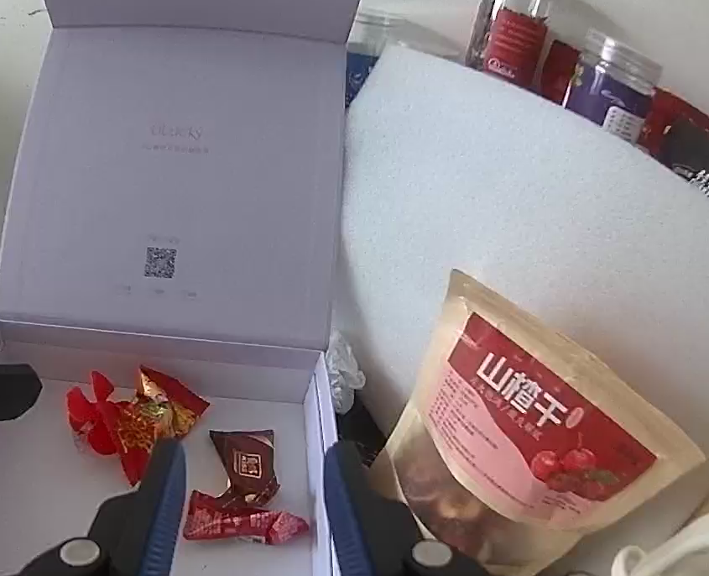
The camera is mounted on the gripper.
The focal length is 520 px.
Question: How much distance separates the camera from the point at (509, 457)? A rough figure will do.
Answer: roughly 22 cm

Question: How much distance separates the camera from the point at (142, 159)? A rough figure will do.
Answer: roughly 31 cm

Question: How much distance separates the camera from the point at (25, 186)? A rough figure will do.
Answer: roughly 29 cm

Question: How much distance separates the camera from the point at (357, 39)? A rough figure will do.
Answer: roughly 38 cm

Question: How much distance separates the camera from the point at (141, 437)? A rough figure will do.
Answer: roughly 28 cm

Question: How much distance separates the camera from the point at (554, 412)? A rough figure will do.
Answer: roughly 21 cm

